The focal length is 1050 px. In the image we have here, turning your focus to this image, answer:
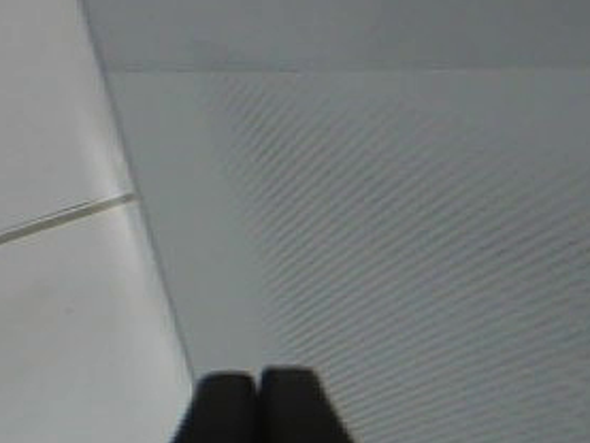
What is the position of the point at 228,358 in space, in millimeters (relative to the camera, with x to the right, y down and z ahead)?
(-21, 43, 331)

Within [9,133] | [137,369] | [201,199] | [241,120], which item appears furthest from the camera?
[9,133]

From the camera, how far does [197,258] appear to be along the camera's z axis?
12.20 inches

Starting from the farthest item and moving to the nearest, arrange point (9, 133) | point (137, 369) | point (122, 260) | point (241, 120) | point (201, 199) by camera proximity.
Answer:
point (9, 133), point (122, 260), point (137, 369), point (201, 199), point (241, 120)

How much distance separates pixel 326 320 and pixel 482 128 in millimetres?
91

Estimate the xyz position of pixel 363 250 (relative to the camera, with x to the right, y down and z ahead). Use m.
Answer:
(0.016, 0.007, 0.249)

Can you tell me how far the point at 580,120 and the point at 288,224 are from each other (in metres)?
0.099

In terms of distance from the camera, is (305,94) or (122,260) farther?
(122,260)

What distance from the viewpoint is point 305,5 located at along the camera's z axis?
0.697ft

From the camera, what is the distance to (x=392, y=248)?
241mm

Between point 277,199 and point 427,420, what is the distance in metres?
0.067

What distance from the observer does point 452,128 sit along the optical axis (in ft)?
0.677

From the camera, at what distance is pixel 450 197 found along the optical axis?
21.8 centimetres

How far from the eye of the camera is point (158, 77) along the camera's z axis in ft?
0.880

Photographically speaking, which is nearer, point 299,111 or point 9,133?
point 299,111

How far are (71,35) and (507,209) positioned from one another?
0.624 metres

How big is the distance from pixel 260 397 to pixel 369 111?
0.119 metres

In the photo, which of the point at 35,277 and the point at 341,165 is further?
the point at 35,277

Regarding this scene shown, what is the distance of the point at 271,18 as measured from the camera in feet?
0.729

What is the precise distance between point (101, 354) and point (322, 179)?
10.50 inches

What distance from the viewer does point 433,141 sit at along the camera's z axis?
0.212m

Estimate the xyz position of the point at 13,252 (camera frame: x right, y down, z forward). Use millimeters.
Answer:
(-152, 17, 564)

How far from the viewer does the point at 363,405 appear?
285 mm
